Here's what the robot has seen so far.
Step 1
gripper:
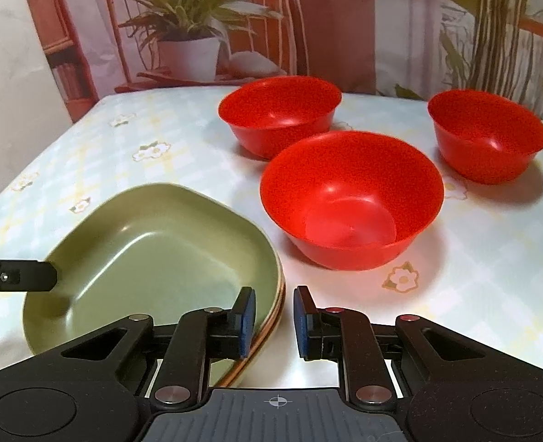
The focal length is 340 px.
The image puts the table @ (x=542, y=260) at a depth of 196 millimeters.
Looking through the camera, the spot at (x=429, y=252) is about 225 millimeters away.
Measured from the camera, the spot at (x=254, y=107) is 357 millimeters away.
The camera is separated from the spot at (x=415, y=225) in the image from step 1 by 209 millimeters.
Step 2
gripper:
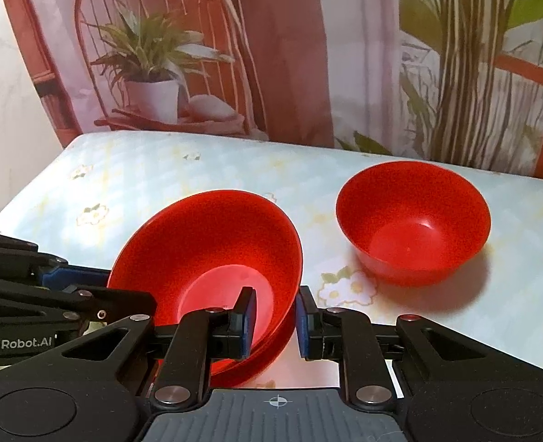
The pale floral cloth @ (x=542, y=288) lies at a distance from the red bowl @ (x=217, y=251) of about 258 millimeters.
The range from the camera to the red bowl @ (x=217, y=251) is 202 millimeters.
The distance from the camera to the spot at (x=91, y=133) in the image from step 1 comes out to 458 millimeters.
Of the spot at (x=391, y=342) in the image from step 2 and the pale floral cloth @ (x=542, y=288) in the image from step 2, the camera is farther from the pale floral cloth @ (x=542, y=288) in the image from step 2.
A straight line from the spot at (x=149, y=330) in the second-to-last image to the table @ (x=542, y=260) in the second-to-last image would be 261 millimeters long.
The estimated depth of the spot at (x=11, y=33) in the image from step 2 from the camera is 716 millimeters.
